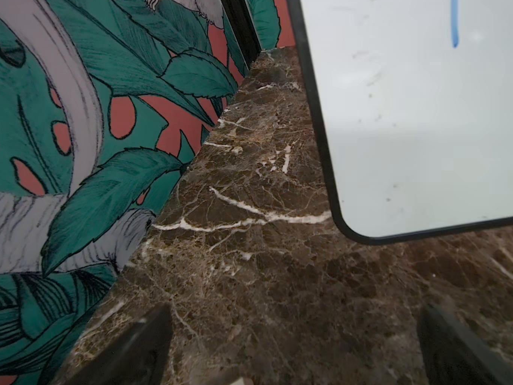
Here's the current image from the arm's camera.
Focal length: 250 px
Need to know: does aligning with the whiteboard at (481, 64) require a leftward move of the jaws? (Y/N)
N
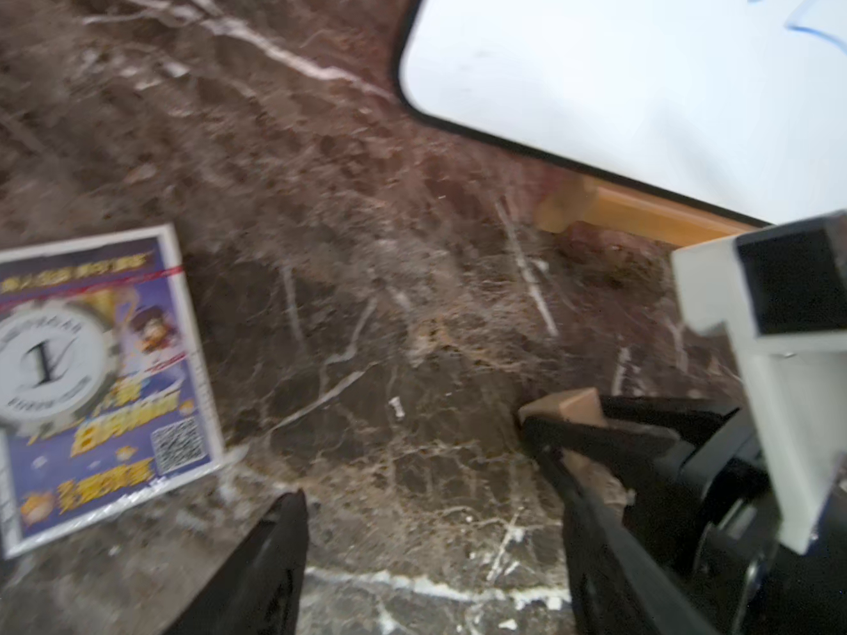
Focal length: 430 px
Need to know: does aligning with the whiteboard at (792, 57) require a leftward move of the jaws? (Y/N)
N
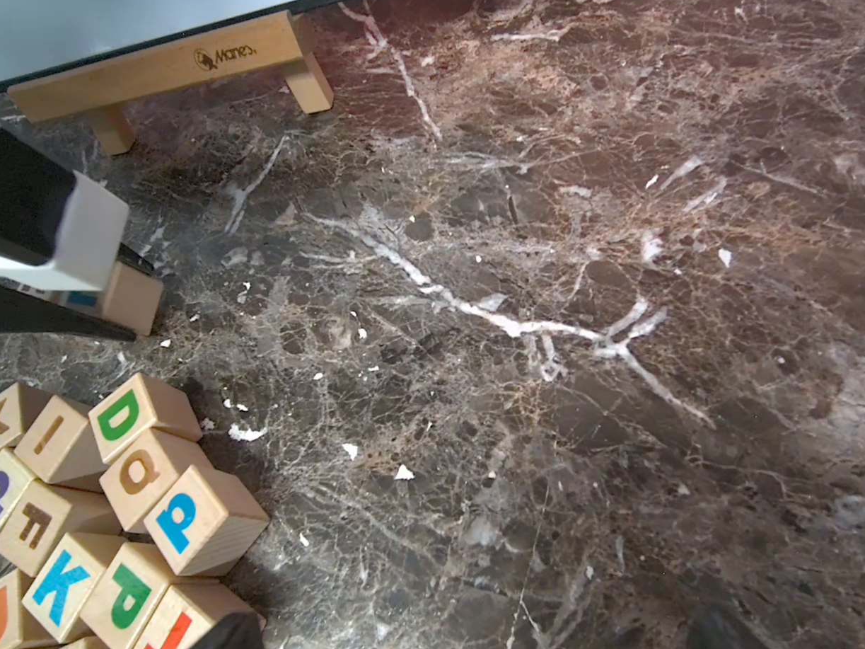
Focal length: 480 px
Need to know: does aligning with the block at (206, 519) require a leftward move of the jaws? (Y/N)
Y
